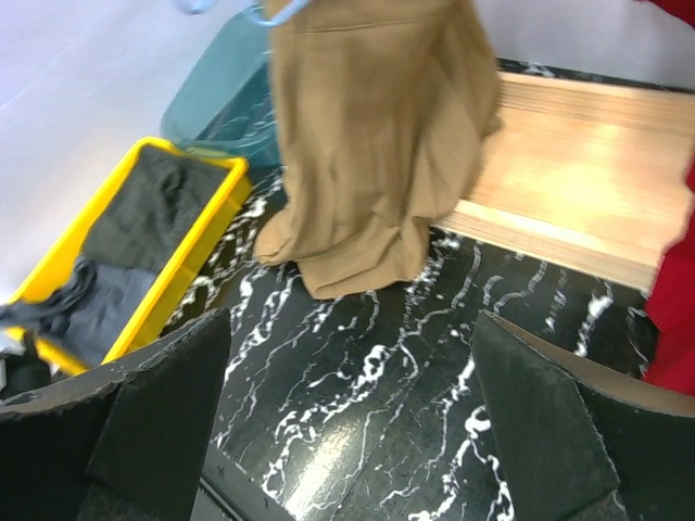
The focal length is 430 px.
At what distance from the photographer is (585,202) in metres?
0.510

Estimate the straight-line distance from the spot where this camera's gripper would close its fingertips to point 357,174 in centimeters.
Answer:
29.1

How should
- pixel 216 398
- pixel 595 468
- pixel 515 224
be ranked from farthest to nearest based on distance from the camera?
pixel 515 224 → pixel 216 398 → pixel 595 468

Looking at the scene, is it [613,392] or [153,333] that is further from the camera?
[153,333]

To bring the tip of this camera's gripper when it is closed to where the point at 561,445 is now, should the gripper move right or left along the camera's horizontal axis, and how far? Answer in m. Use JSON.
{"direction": "right", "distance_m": 0.044}

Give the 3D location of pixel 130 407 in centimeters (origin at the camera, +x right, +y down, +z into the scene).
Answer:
(-4.4, 2.8, 8.4)

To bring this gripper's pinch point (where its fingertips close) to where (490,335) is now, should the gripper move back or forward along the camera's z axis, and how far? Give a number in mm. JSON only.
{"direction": "back", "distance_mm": 20}

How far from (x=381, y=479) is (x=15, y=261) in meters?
0.683

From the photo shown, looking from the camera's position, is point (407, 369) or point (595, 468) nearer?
point (595, 468)

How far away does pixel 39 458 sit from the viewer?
0.060 m

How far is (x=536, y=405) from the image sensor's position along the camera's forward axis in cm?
9.7

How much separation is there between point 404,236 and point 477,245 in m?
0.094

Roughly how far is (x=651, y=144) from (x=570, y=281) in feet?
0.703

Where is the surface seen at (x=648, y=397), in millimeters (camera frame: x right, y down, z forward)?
(52, 23, 74)

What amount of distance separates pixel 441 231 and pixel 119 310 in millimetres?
472

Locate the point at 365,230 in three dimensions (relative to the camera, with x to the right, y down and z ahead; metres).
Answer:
(0.017, -0.042, 0.524)

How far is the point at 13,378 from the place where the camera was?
0.445 m

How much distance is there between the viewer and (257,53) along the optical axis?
0.867m

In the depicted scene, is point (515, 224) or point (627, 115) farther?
point (627, 115)

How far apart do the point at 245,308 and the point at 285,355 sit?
0.313ft

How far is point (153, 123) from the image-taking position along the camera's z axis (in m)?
0.788

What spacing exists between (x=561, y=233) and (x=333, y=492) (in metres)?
0.363

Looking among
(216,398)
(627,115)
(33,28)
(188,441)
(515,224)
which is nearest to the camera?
(188,441)

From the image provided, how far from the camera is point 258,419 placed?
0.499m

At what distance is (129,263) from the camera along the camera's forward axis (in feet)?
2.093

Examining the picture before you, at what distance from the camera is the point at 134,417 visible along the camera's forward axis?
86 millimetres

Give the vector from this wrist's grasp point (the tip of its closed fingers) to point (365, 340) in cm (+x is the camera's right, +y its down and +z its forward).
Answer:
(1.8, 7.1, 36.1)
